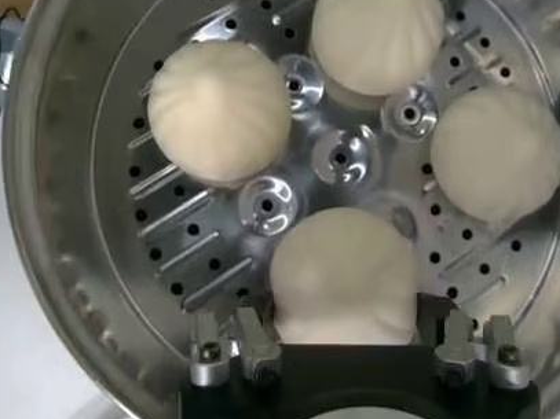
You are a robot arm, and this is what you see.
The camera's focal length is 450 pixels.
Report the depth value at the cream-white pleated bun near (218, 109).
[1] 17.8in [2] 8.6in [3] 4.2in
2
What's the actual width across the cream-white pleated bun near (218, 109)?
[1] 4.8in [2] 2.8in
2
